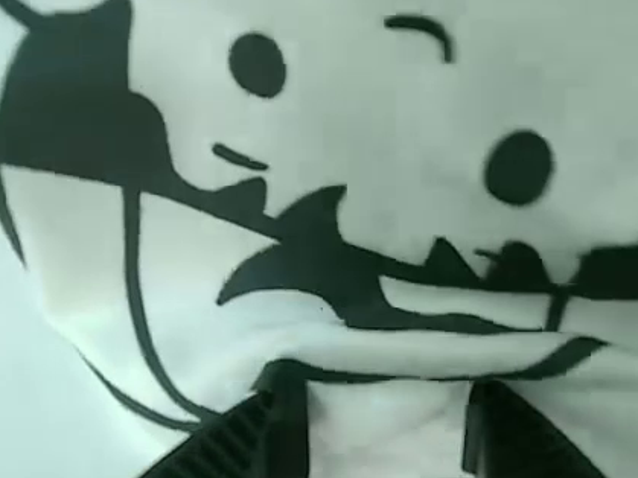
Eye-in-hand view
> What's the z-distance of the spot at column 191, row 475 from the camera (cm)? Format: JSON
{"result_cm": 10.2}
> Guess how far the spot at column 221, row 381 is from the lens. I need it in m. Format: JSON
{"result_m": 0.138}
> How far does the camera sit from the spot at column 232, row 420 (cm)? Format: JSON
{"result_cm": 11.5}
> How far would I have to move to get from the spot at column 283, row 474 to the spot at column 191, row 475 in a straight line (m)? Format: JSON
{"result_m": 0.023}
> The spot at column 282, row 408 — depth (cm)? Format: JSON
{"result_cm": 12.1}
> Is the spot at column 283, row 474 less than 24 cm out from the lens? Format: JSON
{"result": true}
